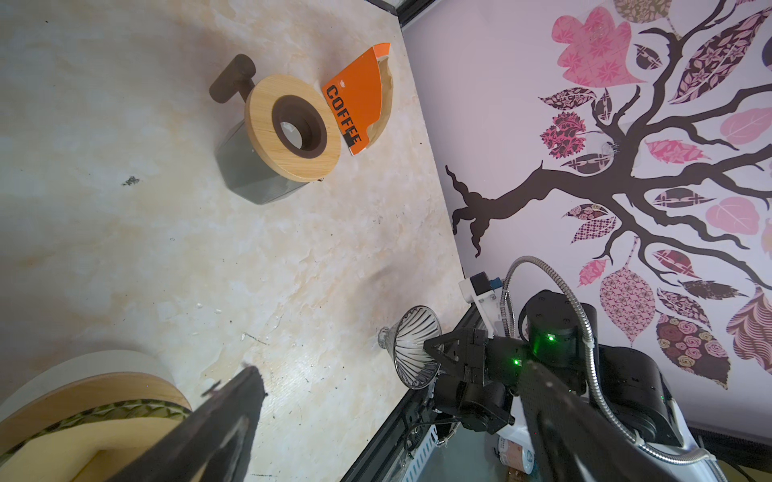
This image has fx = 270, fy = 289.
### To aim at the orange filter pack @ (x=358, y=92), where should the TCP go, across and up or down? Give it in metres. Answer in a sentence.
Move 0.043 metres to the left and 0.078 metres up.

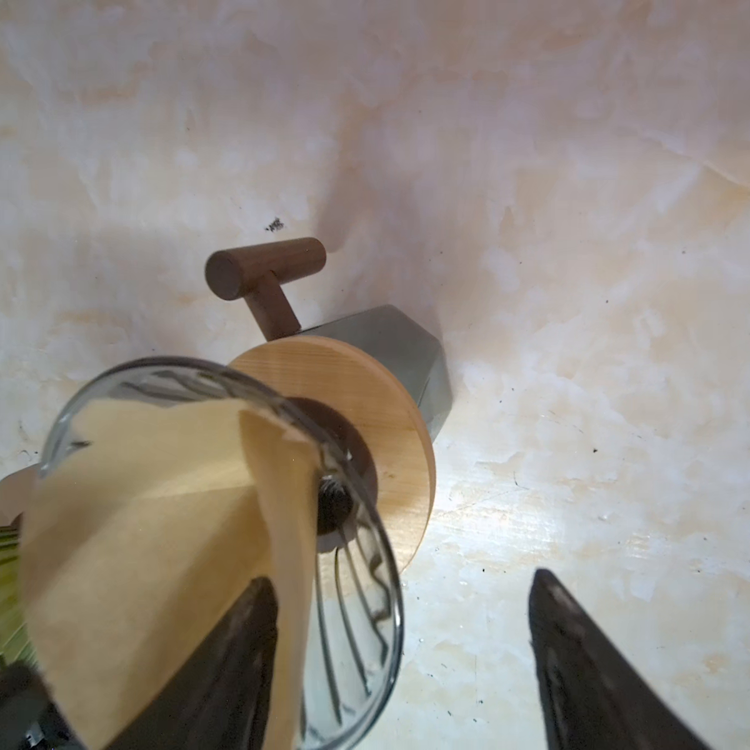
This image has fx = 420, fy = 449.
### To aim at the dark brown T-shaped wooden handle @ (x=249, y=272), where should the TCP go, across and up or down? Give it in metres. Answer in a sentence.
Move 0.062 metres to the left and 0.037 metres up.

